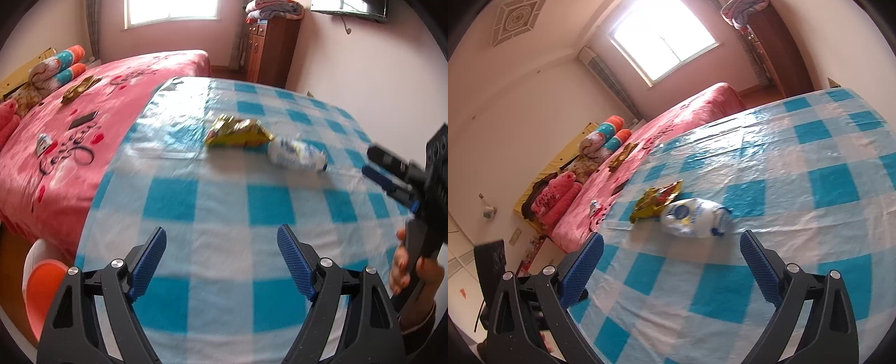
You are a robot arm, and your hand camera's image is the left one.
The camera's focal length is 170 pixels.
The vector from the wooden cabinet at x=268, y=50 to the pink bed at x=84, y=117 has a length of 1532 millimetres.
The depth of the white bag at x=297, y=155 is 222 millimetres.
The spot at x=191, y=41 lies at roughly 1855 millimetres from the camera.
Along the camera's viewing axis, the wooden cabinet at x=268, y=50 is 1181 millimetres out.
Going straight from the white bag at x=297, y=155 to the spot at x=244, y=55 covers 2485 millimetres.
